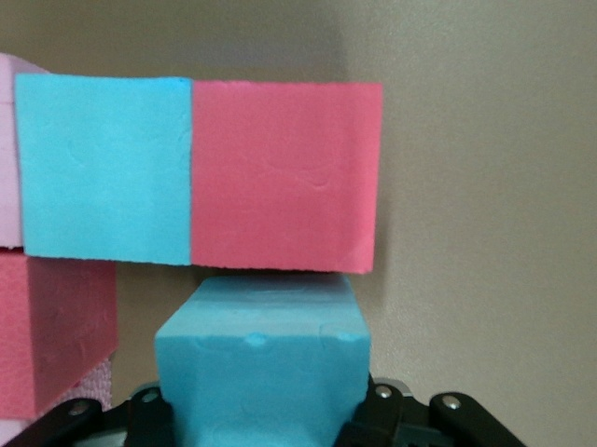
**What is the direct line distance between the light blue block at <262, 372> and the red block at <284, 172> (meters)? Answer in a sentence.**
A straight line from the light blue block at <262, 372> to the red block at <284, 172> would be 0.059 meters long.

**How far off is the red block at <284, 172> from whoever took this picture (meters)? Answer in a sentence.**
The camera sees the red block at <284, 172> at a depth of 0.111 meters.

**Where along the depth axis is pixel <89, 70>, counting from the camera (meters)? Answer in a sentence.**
In camera coordinates, pixel <89, 70> has a depth of 0.174 meters.

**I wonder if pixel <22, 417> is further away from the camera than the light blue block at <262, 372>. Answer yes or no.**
yes

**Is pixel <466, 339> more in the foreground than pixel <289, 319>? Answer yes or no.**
no

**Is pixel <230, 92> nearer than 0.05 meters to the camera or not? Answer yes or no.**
no

